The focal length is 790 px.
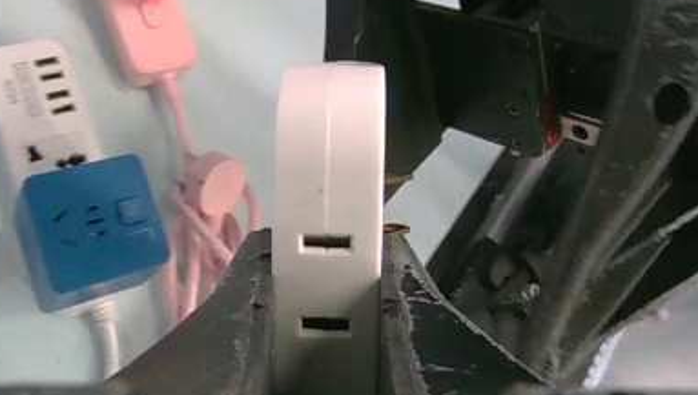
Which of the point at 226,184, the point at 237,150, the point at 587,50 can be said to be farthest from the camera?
the point at 237,150

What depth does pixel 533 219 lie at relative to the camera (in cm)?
59.2

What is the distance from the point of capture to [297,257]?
0.375ft

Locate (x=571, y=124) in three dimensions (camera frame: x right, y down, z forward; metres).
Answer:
(0.070, -0.023, 0.247)

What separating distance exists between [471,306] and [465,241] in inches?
1.92

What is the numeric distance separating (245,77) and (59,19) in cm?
12.7

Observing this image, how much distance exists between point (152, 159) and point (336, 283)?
0.41 meters

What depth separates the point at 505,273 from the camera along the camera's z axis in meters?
0.57

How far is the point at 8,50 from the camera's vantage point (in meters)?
0.45

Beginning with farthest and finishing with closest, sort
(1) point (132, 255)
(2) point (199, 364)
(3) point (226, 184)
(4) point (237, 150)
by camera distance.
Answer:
(4) point (237, 150)
(3) point (226, 184)
(1) point (132, 255)
(2) point (199, 364)

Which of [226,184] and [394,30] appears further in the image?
[226,184]

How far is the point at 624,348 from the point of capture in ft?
1.98

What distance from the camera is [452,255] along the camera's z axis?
0.57 metres

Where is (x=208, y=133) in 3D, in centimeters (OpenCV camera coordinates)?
(-9.3, -4.3, 51.9)

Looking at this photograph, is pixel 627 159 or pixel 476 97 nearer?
pixel 627 159

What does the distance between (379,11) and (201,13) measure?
342mm

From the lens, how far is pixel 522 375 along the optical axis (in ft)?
0.27

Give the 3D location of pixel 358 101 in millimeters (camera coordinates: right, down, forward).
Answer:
(1, -14, 114)

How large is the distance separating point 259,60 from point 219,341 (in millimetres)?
476

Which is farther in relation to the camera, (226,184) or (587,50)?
(226,184)

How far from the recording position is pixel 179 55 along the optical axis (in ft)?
1.63

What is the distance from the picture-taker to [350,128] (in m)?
0.11
